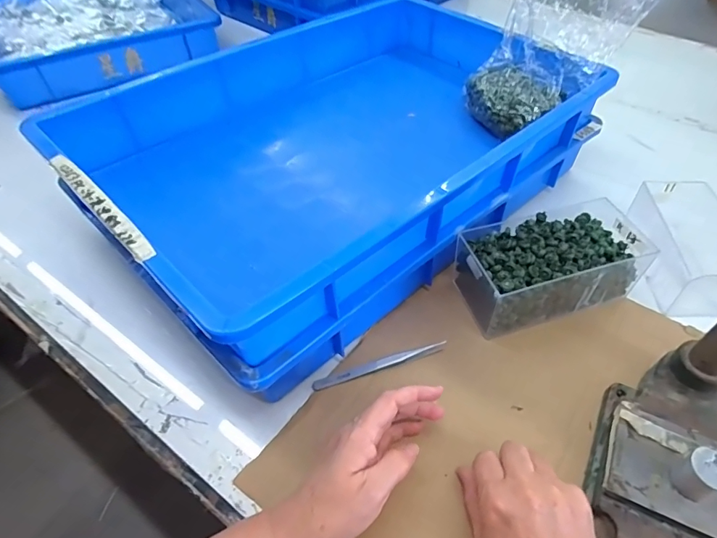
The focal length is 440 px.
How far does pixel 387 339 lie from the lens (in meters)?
0.428

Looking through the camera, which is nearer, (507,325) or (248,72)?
(507,325)

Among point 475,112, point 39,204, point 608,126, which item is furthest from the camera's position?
point 39,204

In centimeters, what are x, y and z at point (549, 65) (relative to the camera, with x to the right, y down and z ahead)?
(23.6, -24.8, 53.7)

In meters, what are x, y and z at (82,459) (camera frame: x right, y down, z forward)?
(-0.722, 0.508, 1.205)

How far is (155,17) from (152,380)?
84.4cm

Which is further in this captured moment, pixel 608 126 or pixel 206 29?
pixel 206 29

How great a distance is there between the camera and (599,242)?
0.421 metres

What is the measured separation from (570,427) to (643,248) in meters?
0.195

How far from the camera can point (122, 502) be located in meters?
1.110

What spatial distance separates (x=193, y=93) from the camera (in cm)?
55.3

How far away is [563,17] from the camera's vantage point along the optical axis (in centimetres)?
54.0

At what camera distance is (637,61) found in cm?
84.4

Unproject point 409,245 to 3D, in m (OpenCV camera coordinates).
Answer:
(0.050, -0.021, 0.413)

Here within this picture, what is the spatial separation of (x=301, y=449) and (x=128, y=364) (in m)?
0.192

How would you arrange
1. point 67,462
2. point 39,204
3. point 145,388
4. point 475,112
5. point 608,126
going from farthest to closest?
point 67,462 → point 39,204 → point 608,126 → point 475,112 → point 145,388

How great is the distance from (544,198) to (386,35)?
0.351 meters

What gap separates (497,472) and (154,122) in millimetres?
507

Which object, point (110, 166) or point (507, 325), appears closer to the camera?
point (507, 325)

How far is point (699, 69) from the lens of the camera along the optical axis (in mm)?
823

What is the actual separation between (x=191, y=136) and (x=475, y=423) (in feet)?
1.508

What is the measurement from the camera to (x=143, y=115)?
0.525m

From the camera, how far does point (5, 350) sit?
1.333 metres
